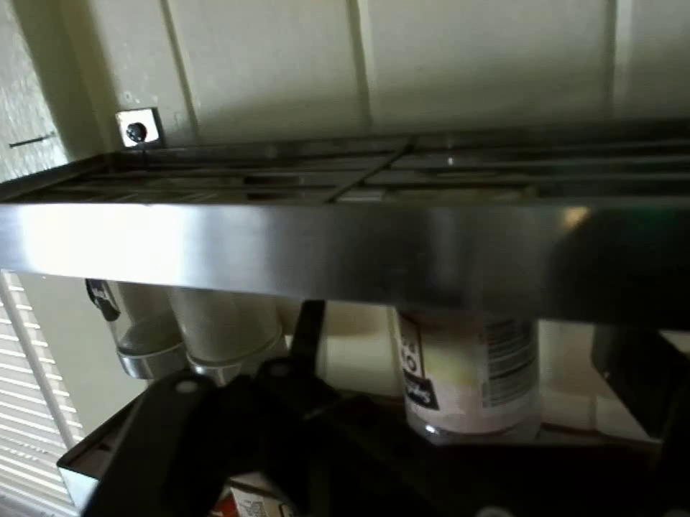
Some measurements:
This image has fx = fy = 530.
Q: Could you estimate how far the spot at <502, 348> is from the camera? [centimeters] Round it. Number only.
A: 15
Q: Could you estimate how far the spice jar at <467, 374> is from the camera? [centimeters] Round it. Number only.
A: 15
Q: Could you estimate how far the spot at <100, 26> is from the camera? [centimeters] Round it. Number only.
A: 23
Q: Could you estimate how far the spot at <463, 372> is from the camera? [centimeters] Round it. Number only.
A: 15
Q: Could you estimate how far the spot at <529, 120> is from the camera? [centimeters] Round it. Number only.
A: 17
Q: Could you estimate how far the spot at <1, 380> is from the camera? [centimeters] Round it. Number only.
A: 60
